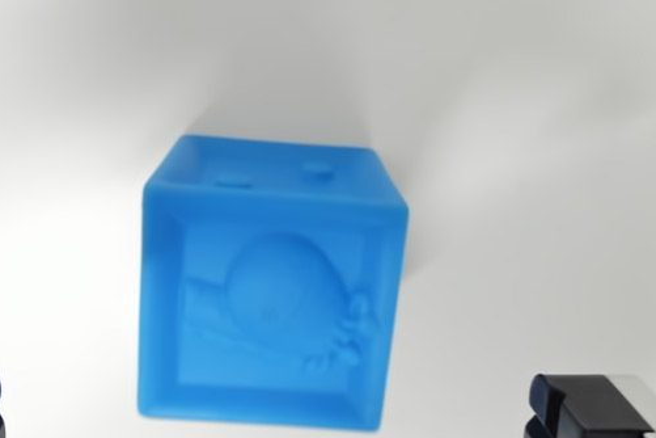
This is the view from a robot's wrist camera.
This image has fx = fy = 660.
What's the minimum gripper opening that fits around the blue plastic cube (mm)? Reply in plain English.
I'd put it at 53 mm.
